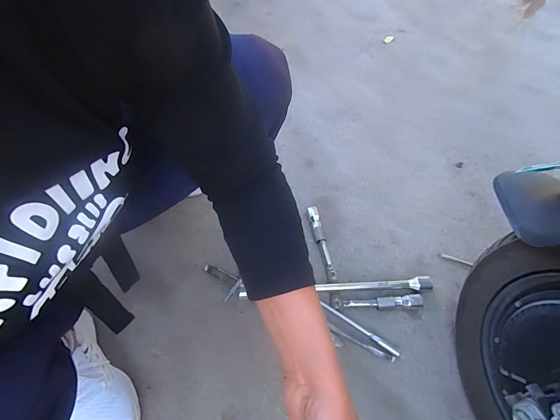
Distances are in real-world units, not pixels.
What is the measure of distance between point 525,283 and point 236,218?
14.73 inches

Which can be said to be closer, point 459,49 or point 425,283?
point 425,283

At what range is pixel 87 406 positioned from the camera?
0.48 meters

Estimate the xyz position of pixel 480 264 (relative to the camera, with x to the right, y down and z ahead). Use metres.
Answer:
(0.290, 0.079, 0.471)

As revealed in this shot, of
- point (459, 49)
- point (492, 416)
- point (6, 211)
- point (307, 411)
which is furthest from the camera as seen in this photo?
point (459, 49)

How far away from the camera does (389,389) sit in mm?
521

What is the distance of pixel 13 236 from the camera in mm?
205

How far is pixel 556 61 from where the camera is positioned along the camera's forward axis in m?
0.93

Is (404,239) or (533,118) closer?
(404,239)

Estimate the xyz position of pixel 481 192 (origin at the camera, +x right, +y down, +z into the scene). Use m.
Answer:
(0.436, -0.038, 0.696)

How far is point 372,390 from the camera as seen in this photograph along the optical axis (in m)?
0.52

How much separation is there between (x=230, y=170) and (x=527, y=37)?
45.38 inches

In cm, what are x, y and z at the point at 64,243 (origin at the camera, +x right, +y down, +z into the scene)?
(-15.6, 2.4, 23.1)

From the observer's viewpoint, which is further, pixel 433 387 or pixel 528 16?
pixel 528 16

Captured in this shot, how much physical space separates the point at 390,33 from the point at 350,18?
14.8 centimetres

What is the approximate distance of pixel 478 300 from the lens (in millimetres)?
486

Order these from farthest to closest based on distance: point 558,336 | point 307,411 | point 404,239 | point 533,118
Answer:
point 533,118
point 404,239
point 558,336
point 307,411

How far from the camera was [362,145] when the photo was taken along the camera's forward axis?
0.77 metres

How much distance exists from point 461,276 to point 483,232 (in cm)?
12.1

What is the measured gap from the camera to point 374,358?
1.785 ft

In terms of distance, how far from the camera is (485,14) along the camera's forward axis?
41.64 inches

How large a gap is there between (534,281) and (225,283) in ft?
1.55

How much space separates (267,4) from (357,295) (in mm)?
1110
